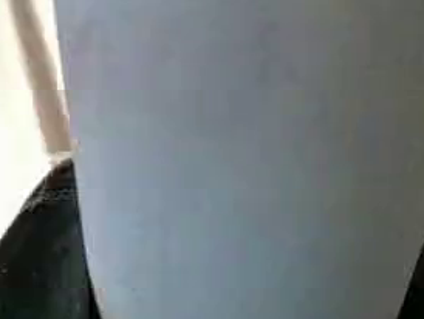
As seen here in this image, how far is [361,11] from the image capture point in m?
0.045

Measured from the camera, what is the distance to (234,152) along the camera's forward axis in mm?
51

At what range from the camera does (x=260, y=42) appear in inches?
1.80

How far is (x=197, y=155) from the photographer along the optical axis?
53 millimetres

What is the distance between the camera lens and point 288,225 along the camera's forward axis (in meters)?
0.056

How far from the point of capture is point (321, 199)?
2.14 inches

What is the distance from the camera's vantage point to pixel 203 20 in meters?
0.046

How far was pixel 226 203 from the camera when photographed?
55 millimetres

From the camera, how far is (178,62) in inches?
1.90

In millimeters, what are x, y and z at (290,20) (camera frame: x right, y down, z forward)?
(6, -10, 45)

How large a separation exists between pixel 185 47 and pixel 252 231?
0.018 metres

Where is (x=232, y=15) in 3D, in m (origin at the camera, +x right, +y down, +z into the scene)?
(0.001, -0.011, 0.045)

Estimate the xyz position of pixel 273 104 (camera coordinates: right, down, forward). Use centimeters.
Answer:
(0.5, -0.4, 4.9)
